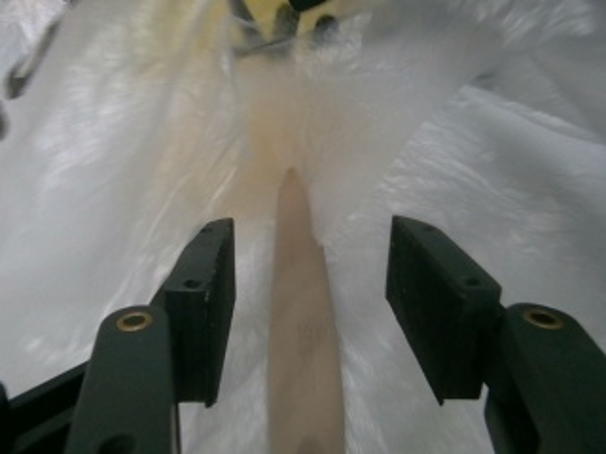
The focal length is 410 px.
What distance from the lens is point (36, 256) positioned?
15.0cm

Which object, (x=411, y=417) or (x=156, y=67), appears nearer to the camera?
(x=411, y=417)

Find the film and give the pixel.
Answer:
(300, 284)

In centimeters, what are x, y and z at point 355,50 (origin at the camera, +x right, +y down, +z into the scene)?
(2.9, -10.0, 23.3)

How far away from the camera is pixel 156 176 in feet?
0.60

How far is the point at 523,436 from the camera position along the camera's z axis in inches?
2.49

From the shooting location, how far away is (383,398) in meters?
0.12

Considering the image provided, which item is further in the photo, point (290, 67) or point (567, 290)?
point (290, 67)

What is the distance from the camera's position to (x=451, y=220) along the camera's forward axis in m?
0.20

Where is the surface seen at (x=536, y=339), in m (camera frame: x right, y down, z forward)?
(0.034, 0.016, 0.062)

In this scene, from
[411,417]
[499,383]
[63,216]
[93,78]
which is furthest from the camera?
[93,78]

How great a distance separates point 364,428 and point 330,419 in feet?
0.04

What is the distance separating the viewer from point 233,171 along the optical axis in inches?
7.41

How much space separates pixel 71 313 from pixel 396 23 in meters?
0.22

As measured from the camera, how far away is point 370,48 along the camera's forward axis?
0.23 meters

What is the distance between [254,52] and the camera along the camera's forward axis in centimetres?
23.2

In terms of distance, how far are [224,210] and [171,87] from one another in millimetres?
88

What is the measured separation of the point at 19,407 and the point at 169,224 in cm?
11.8
